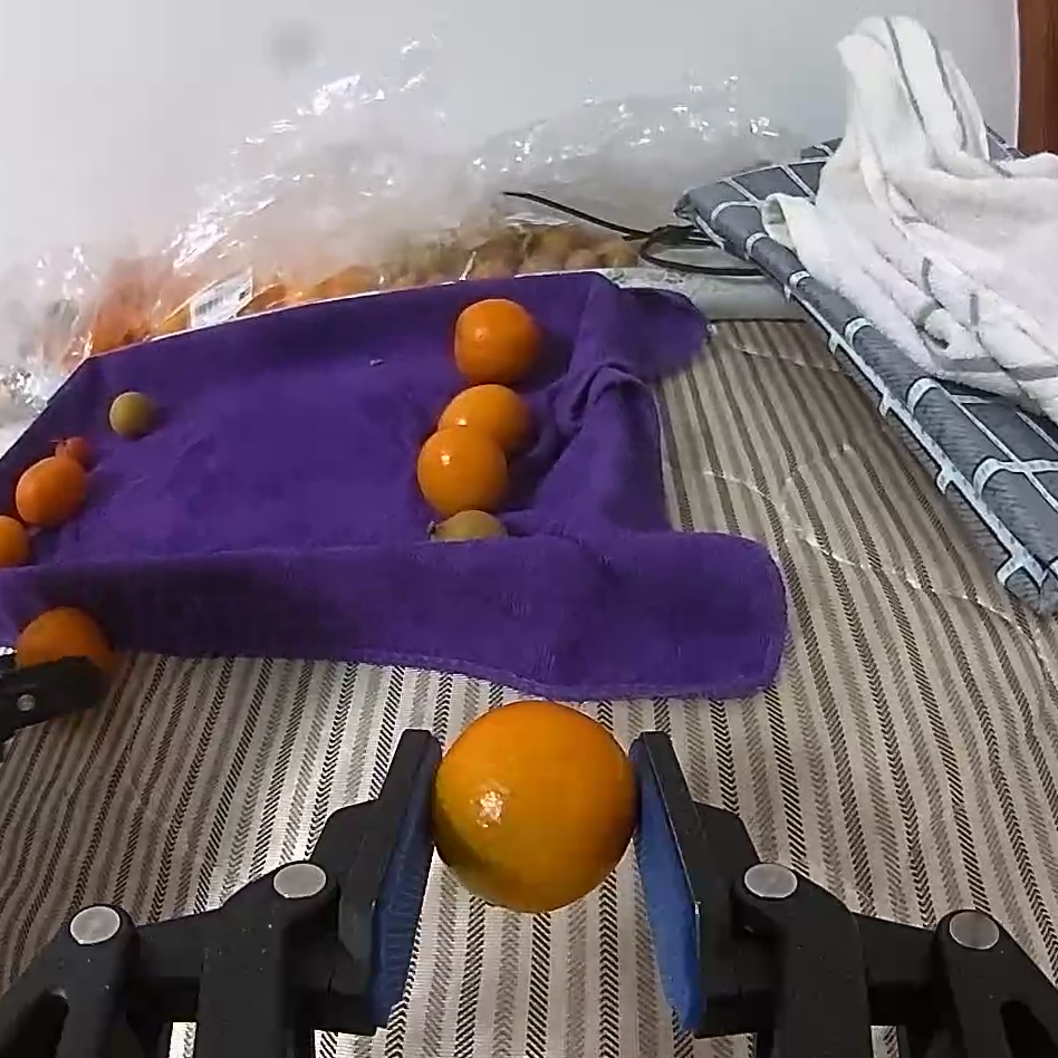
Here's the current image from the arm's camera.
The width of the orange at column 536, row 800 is 0.032 m.
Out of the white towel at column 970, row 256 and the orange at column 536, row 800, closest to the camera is the orange.
